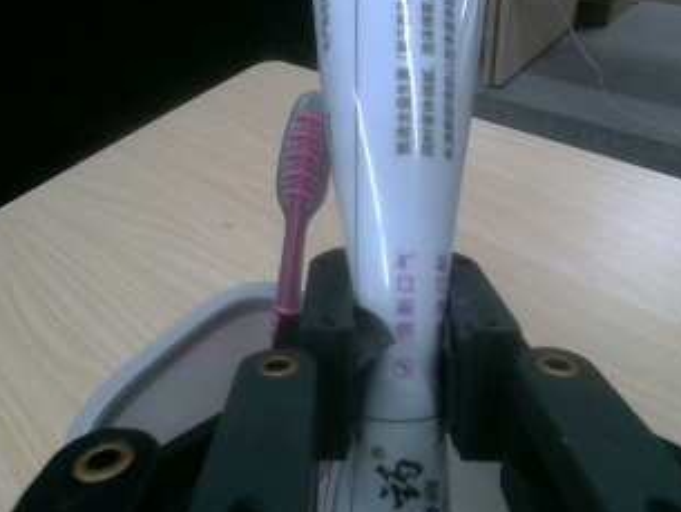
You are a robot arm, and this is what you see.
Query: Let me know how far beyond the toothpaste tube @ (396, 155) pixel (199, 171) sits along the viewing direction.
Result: Approx. 0.323 meters.
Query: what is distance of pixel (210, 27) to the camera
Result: Approx. 0.622 meters.
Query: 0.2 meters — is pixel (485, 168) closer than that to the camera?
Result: No.
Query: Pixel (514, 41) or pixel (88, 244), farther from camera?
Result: Pixel (514, 41).
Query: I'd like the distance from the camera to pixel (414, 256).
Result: Approx. 0.081 meters.
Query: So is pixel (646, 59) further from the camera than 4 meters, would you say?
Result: No.
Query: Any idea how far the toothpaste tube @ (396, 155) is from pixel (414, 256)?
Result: Approx. 0.017 meters.
